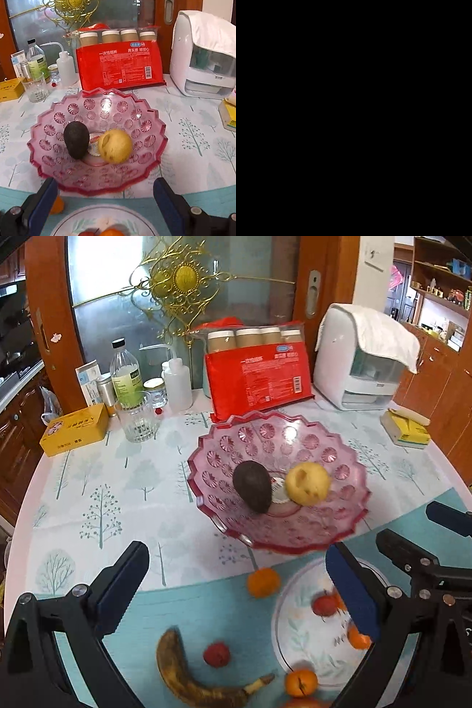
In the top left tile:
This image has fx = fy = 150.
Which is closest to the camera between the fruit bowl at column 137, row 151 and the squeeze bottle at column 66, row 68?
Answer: fruit bowl
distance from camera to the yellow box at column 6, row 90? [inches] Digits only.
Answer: 19.2
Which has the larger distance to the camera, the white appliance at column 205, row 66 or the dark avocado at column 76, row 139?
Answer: white appliance
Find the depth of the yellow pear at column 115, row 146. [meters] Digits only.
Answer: 0.270
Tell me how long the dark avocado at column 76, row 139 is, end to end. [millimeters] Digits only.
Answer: 81
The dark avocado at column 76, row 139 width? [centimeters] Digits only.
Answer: 5.4
